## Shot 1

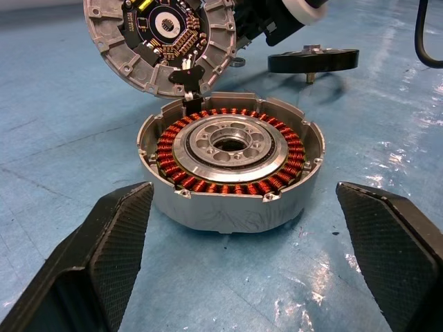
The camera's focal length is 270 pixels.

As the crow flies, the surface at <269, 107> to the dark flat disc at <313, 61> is 9.6 centimetres.
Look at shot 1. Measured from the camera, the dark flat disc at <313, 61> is 23.3 centimetres away.
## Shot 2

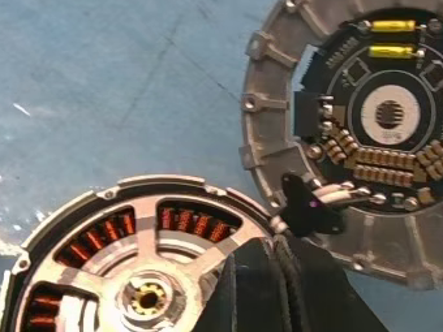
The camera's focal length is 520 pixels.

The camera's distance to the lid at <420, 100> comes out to 13.5 centimetres.
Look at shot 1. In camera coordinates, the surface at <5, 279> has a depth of 11.1 centimetres.
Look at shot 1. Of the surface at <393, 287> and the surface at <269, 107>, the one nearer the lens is the surface at <393, 287>.
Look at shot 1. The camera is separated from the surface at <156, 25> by 16.3 centimetres.
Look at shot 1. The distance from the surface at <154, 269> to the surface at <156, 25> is 13.9 centimetres.
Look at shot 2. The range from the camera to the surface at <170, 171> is 20.8 centimetres.
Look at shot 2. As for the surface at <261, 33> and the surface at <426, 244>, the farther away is the surface at <261, 33>.
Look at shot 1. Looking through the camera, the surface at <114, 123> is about 20.4 centimetres away.
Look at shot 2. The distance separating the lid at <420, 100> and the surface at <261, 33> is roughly 5.0 centimetres.
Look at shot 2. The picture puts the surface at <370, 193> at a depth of 14.6 centimetres.
